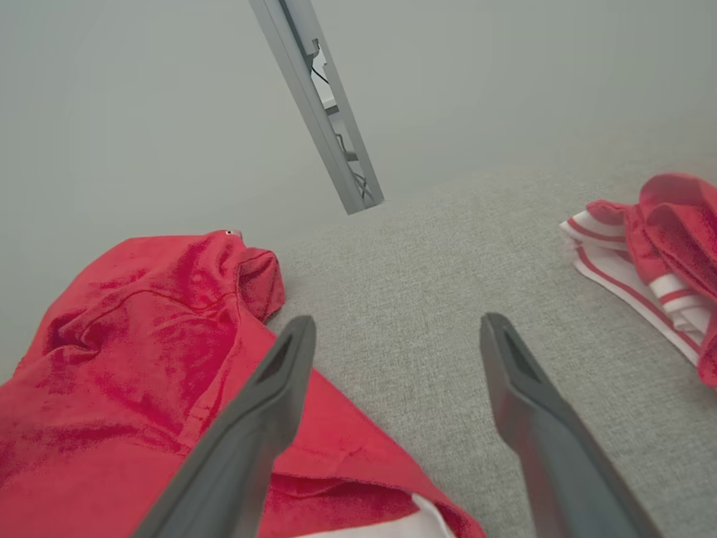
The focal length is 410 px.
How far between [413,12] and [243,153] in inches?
12.62

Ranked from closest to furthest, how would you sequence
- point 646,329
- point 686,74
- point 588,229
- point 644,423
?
point 644,423 → point 646,329 → point 588,229 → point 686,74

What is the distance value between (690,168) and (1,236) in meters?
0.95

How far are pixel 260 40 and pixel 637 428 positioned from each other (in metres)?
0.64

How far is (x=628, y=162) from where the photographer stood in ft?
0.91

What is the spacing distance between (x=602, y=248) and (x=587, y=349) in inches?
2.37

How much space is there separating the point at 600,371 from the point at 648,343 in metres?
0.02

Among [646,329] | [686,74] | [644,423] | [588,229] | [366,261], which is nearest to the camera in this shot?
[644,423]

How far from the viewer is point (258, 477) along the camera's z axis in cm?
7.1

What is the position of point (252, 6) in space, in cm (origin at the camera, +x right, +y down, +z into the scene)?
(-14.1, -35.4, 57.6)

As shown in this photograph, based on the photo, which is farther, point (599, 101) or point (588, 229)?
point (599, 101)

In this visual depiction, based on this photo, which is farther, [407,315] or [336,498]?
[407,315]

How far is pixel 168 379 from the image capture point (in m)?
0.22

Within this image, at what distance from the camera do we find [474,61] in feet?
1.95

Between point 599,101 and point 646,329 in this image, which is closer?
point 646,329

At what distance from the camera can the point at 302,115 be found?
2.094 feet

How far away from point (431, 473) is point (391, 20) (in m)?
0.60

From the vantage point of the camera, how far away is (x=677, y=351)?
14.3 cm

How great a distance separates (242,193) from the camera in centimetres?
69.3

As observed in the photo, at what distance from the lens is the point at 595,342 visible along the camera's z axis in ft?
0.53

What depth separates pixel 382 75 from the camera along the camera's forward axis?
0.61m

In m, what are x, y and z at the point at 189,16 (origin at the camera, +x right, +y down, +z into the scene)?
(-0.227, -0.341, 0.581)

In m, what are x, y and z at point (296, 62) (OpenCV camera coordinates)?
(-0.088, -0.296, 0.610)
